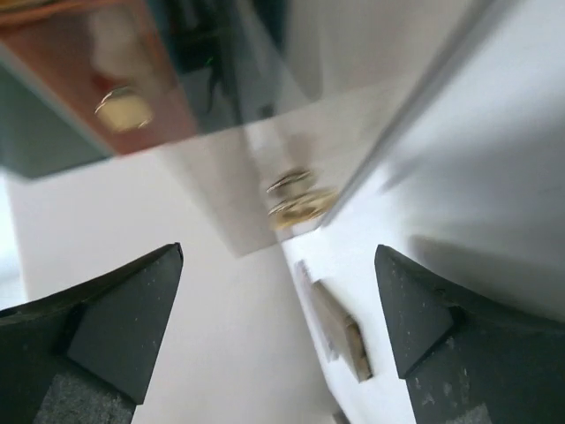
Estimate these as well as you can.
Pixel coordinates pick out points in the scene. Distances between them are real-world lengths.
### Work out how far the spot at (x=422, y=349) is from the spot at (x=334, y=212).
182 millimetres

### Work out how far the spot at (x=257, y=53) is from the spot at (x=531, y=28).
206 millimetres

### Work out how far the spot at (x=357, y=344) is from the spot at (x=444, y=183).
216 millimetres

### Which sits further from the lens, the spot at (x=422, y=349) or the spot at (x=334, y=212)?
the spot at (x=334, y=212)

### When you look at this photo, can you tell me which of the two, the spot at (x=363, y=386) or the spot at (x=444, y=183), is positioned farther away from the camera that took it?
the spot at (x=363, y=386)

